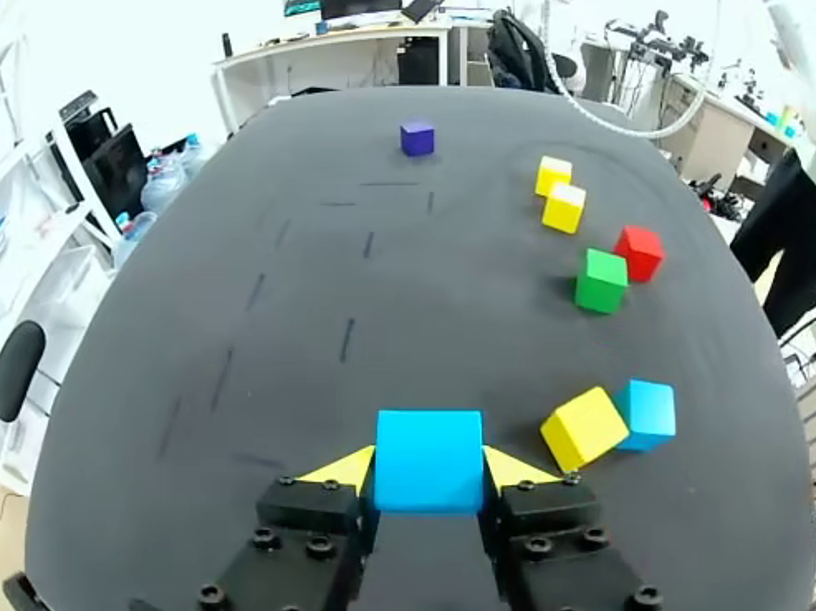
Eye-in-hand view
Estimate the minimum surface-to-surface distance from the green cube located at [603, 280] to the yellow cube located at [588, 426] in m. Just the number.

0.080

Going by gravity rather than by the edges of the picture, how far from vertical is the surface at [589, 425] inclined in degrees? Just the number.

89

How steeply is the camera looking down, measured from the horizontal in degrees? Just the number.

51

